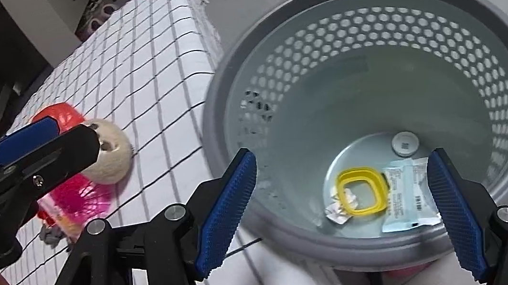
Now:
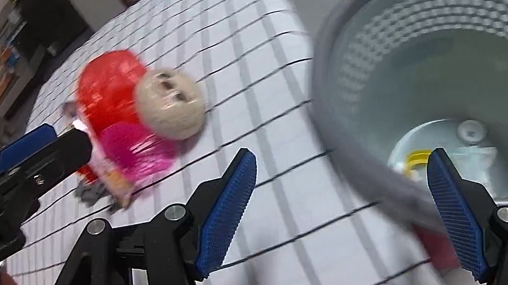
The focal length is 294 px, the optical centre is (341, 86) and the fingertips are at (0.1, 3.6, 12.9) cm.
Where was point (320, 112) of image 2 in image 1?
[211, 155]
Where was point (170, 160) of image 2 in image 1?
[108, 202]
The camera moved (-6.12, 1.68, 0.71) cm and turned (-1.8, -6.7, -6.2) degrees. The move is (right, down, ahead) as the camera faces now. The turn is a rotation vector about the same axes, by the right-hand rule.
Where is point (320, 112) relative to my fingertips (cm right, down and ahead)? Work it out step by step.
Same point in image 1: (211, 155)
Lens distortion: too large to triangulate
Depth by eye ≈ 19.1 cm
Right of the camera = (x - centre x) * depth / focal length = (320 - 341) * 19.1 / 294 = -1.4 cm
Down from the camera = (y - centre y) * depth / focal length = (112 - 86) * 19.1 / 294 = 1.7 cm
From the fingertips = (right, down, depth) - fingertips = (-1.4, 1.7, 19.1) - (0.1, 3.6, 12.9) = (-1.5, -1.9, 6.2) cm
Would the fingertips close on that exact spot? no
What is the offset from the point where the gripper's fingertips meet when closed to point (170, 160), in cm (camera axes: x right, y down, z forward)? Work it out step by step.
Same point in image 1: (108, 202)
Lens distortion: too large to triangulate
Depth by eye ≈ 22.6 cm
Right of the camera ≈ -15.3 cm
Down from the camera ≈ 6.7 cm
From the fingertips = (right, down, depth) - fingertips = (-15.3, 6.7, 22.6) - (0.1, 3.6, 12.9) = (-15.4, 3.1, 9.7) cm
Would the fingertips close on that exact spot? no
